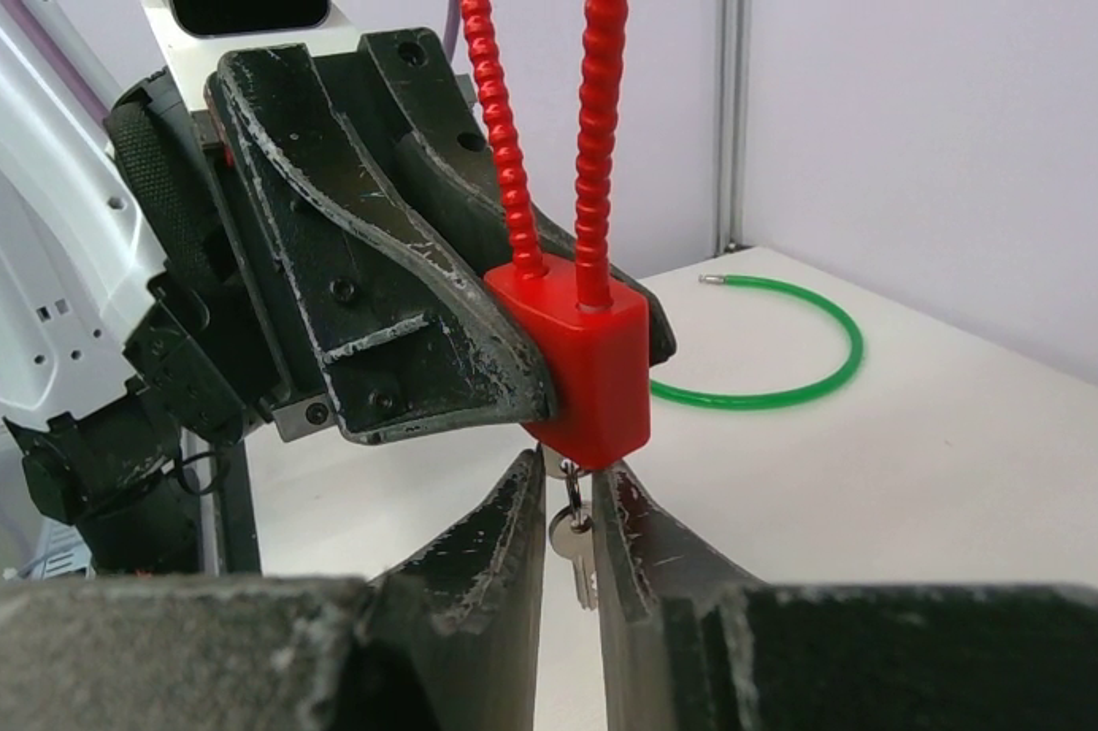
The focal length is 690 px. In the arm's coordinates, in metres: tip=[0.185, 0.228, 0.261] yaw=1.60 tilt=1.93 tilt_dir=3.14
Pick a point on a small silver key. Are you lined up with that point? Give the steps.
Small silver key: at (578, 546)
Going straight down, the gripper lands at: (565, 463)
Error right in the image ≈ 0.001 m
Error up in the image ≈ -0.011 m
Image right, in the arm's axes = (cos(yaw), sin(yaw)) = (cos(1.60), sin(1.60)) = (-0.029, 1.000)
Image up, in the arm's axes = (-sin(yaw), cos(yaw)) = (-1.000, -0.029)
Move = error right × image right + error up × image up = 0.001 × (-0.029, 1.000) + (-0.011) × (-1.000, -0.029) = (0.011, 0.001) m
Target = tip + move = (0.185, 0.228) + (0.011, 0.001) = (0.196, 0.229) m
Length of the move = √(0.011² + 0.001²) = 0.011 m
Lined up (within 0.02 m)? 0.011 < 0.02, so yes
